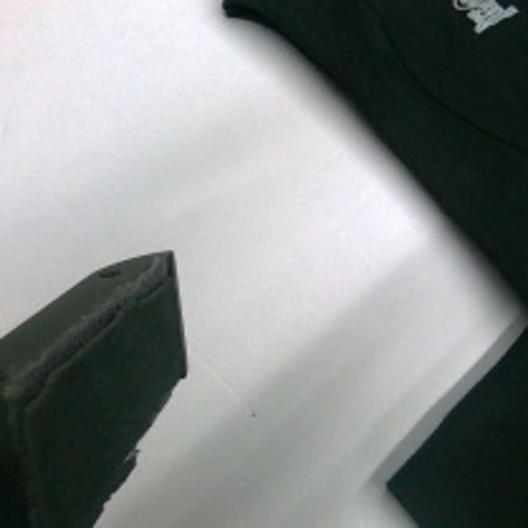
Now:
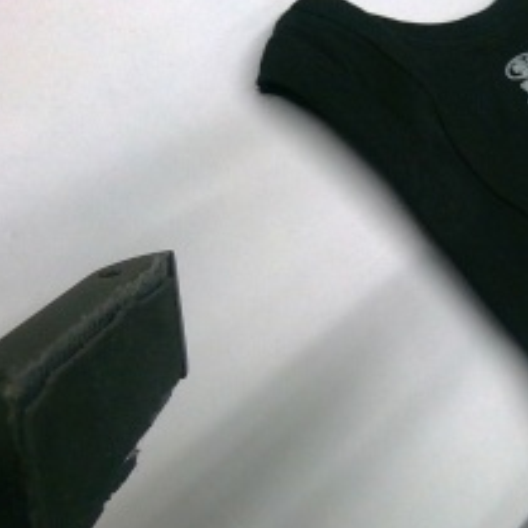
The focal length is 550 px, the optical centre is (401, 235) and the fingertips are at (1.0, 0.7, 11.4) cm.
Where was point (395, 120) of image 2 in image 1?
[350, 39]
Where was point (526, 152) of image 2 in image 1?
[471, 71]
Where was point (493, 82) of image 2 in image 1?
[442, 11]
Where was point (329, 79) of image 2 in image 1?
[290, 2]
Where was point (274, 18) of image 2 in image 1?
out of view
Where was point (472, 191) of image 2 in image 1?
[420, 101]
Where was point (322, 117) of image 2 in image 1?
[283, 35]
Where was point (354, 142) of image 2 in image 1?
[313, 56]
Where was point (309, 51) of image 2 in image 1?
out of view
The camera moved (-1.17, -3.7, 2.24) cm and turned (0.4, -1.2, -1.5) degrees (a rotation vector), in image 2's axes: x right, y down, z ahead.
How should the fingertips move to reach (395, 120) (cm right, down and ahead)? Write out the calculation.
In image 1: (350, 39)
Lens distortion: small
Corrected for the turn = (350, 39) rotated by (-0.4, 1.2, 1.5) degrees = (367, 43)
Shift in y = 43 - 120 = -77 px
Pixels from centre = 43 - 235 = -192 px
Depth = (focal length * move down - pixels from centre * move ahead) / shift = (550 * (-3.7) - (-192) * 2.24) / (-77) = (-2035 - (-430.08)) / (-77) = -1604.92 / (-77) = 20.8 cm
Right of the camera = (x - centre x) * depth / focal length = (395 - 401) * 20.8 / 550 = -0.2 cm
Down from the camera = (y - centre y) * depth / focal length = (120 - 235) * 20.8 / 550 = -4.3 cm
From the fingertips = (right, down, depth) - fingertips = (-0.2, -4.3, 20.8) - (1.0, 0.7, 11.4) = (-1.2, -5.0, 9.4) cm
Would closing now pinch that exact spot? no
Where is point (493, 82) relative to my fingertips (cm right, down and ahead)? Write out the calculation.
In image 1: (442, 11)
Lens distortion: small
Corrected for the turn = (442, 11) rotated by (-0.4, 1.2, 1.5) degrees = (459, 16)
Shift in y = 16 - 82 = -66 px
Pixels from centre = 16 - 235 = -219 px
Depth = (focal length * move down - pixels from centre * move ahead) / shift = (550 * (-3.7) - (-219) * 2.24) / (-66) = (-2035 - (-490.56)) / (-66) = -1544.44 / (-66) = 23.4 cm
Right of the camera = (x - centre x) * depth / focal length = (493 - 401) * 23.4 / 550 = 3.9 cm
Down from the camera = (y - centre y) * depth / focal length = (82 - 235) * 23.4 / 550 = -6.5 cm
From the fingertips = (right, down, depth) - fingertips = (3.9, -6.5, 23.4) - (1.0, 0.7, 11.4) = (2.9, -7.2, 12.0) cm
Would closing now pinch that exact spot? no
